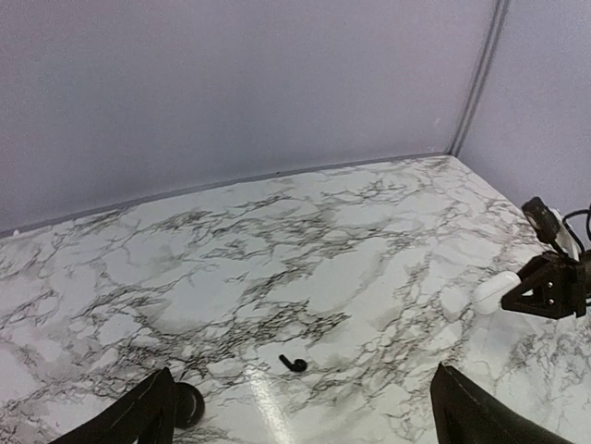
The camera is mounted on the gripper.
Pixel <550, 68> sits 501 mm from the camera.
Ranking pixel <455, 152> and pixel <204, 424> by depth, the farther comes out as pixel <455, 152>.
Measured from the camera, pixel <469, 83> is 697 mm away.
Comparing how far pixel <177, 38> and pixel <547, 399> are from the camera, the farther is pixel <177, 38>.
